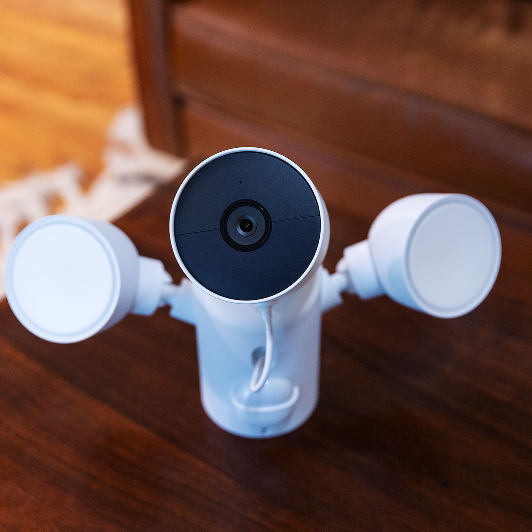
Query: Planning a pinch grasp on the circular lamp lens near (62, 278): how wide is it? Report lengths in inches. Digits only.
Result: 3.1
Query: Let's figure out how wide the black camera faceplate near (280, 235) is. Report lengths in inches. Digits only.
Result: 3.3
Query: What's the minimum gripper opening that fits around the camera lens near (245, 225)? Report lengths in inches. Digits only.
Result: 1.1
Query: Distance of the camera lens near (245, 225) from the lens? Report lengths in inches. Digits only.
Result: 19.9
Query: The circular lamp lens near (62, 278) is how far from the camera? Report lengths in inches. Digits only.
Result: 22.1
